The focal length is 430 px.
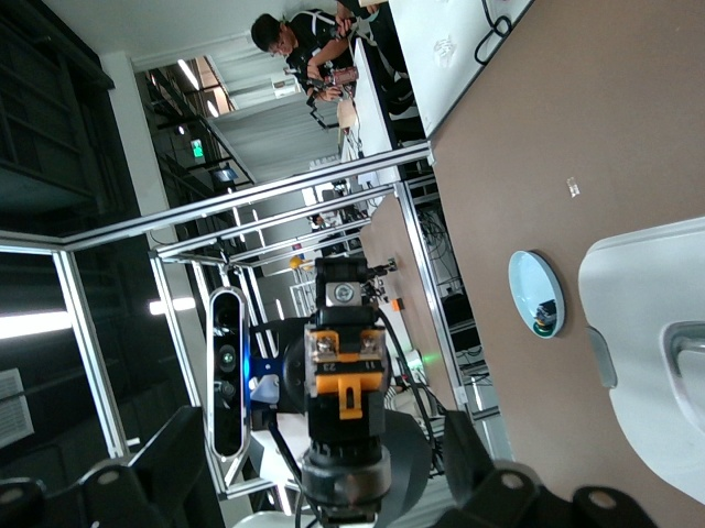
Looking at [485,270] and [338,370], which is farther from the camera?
[485,270]

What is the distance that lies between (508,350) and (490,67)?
711 millimetres

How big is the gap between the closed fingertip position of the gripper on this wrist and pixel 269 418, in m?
0.17

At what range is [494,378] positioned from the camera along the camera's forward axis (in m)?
1.33

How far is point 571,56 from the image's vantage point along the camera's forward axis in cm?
58.7

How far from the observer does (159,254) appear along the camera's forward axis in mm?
1970

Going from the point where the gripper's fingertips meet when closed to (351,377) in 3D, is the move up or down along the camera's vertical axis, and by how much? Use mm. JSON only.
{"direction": "up", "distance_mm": 19}

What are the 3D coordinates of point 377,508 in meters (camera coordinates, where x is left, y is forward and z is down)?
(-0.009, 0.171, 0.098)

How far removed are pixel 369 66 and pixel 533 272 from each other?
164.1cm

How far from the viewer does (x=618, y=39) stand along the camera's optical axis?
0.50 metres

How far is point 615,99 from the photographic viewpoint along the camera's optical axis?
1.738 ft

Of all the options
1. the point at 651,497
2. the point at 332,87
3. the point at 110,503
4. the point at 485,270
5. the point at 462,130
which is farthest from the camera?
the point at 332,87

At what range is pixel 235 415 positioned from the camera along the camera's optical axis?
30.3 cm

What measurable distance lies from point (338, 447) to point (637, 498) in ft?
2.68

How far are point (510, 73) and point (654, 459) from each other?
63.2 cm

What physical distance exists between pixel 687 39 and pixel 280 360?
1.627ft

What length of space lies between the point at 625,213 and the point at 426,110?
790 millimetres

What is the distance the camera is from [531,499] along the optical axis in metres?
0.10

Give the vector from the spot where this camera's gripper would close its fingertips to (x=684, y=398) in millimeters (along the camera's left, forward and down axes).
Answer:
(-279, 179, 49)

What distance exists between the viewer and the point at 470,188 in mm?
1087

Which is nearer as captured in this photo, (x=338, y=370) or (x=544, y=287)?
(x=338, y=370)

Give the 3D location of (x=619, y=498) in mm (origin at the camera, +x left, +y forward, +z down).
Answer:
(-60, 96, 53)

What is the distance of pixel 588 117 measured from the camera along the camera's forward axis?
0.58 metres

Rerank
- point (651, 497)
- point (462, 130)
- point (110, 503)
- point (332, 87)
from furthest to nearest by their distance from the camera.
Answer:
point (332, 87)
point (462, 130)
point (651, 497)
point (110, 503)

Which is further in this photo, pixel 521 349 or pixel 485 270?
pixel 485 270

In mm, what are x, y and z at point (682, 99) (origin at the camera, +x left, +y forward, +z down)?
(-341, 441, -174)

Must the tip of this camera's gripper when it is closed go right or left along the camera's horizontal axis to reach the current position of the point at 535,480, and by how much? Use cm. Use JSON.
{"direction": "right", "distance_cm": 5.7}
